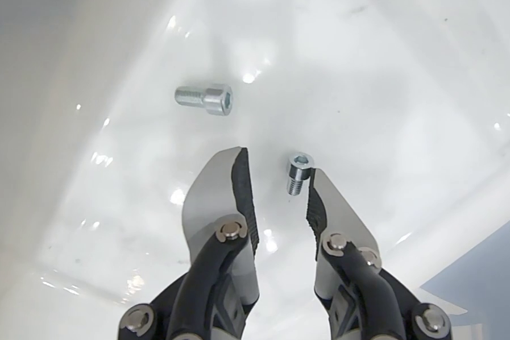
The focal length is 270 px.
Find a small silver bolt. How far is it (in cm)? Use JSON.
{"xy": [297, 174], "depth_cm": 13.1}
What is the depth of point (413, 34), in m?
0.111
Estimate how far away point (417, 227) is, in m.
0.166
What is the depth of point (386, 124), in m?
0.131
